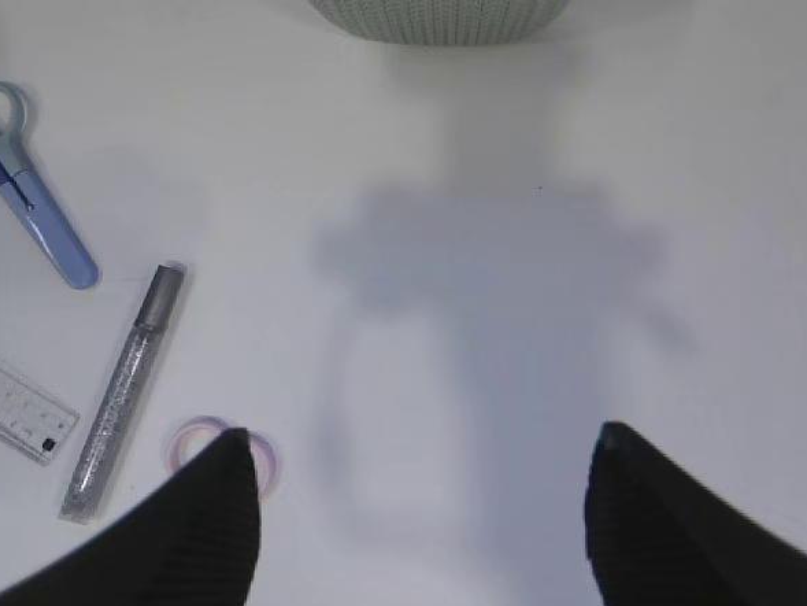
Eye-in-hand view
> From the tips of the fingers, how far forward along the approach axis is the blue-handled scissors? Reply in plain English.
25.0 cm along the approach axis.
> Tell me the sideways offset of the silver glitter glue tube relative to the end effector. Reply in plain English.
13.7 cm left, approximately.
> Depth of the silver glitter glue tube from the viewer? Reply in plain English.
Depth: 33.0 cm.
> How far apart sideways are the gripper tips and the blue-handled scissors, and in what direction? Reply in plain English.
About 20.5 cm left, I think.
